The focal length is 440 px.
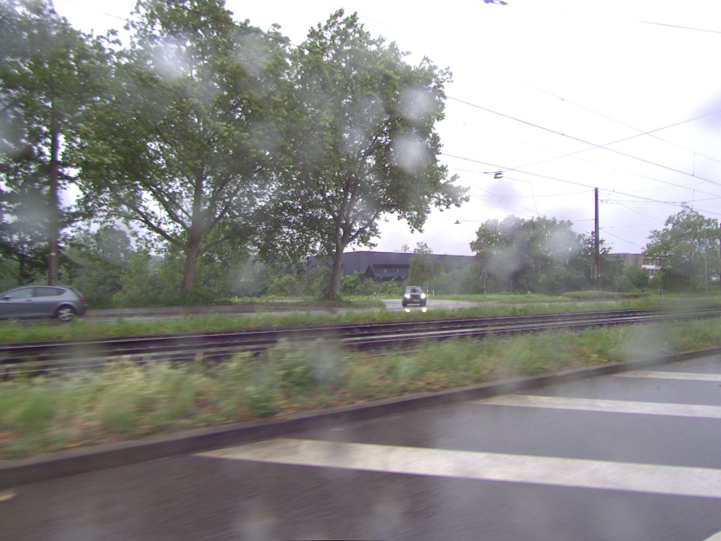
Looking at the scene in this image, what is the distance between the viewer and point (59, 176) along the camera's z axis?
25839 mm

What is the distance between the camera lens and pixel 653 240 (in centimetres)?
7426

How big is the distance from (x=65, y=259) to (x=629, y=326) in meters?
28.9

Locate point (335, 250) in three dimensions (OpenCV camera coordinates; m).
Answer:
(-1.94, -1.41, 33.16)

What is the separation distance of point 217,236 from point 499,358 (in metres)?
25.6

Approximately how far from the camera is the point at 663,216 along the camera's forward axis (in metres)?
76.4

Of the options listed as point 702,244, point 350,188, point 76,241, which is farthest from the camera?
point 702,244

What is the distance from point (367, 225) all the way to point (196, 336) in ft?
97.3

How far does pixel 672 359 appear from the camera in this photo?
8419 millimetres

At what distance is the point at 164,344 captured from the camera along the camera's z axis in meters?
8.71

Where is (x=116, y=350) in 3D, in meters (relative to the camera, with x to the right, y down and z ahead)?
(-4.69, 1.47, 8.27)

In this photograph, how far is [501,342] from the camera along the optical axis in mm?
7939

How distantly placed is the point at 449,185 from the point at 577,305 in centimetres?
1100

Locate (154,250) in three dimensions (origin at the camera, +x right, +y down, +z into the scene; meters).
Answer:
(-15.73, -1.44, 33.10)

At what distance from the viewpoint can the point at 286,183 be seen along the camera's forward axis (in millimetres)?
34758

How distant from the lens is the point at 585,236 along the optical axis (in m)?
68.9

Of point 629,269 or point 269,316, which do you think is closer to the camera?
point 269,316

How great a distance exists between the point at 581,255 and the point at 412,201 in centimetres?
4096

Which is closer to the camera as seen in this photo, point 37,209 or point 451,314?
point 451,314

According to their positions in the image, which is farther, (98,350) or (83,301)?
(83,301)

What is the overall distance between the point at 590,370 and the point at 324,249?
34.0m

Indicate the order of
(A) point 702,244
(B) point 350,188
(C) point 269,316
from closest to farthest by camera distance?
(C) point 269,316 < (B) point 350,188 < (A) point 702,244

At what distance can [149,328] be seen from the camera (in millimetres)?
10874
